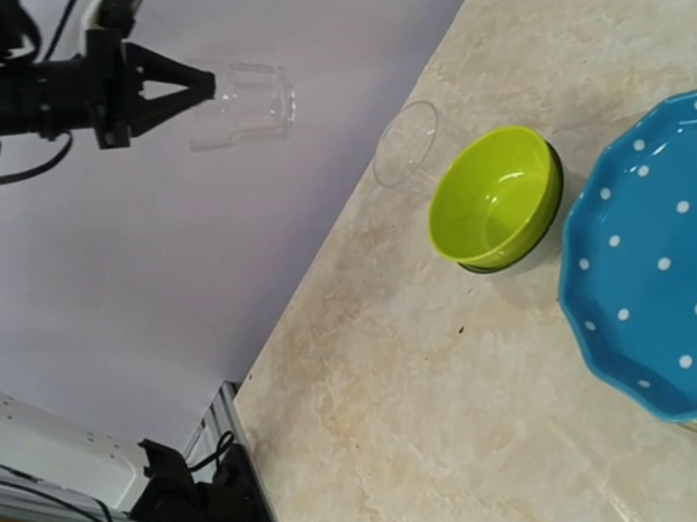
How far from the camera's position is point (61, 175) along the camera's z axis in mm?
667

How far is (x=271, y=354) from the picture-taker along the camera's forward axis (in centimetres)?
78.2

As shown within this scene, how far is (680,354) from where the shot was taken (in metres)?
0.302

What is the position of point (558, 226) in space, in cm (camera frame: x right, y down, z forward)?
(14.4, -2.3, 41.4)

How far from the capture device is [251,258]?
80.3 cm

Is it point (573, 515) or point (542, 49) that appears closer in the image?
point (573, 515)

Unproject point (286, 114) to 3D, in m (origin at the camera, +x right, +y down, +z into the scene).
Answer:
(-0.054, -0.128, 0.536)

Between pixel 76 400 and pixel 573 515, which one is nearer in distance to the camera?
pixel 573 515

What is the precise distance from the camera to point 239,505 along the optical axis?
0.667 metres

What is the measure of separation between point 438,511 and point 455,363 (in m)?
0.123

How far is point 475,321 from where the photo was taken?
0.516 m

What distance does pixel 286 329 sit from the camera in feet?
2.538

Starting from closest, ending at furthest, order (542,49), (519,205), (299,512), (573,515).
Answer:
1. (573,515)
2. (519,205)
3. (542,49)
4. (299,512)

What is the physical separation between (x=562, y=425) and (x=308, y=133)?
483 mm

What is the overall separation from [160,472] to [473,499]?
1.083 ft

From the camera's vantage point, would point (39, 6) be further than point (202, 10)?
No

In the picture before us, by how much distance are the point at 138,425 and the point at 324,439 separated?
1.167 ft

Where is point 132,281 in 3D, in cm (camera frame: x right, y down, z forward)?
(-27.0, 2.6, 75.3)

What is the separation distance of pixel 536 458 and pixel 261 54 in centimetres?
52.4

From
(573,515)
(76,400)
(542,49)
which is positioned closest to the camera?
(573,515)

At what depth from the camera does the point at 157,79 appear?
48.8 cm

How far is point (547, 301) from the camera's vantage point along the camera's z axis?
46.0 centimetres

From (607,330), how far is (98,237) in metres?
0.587
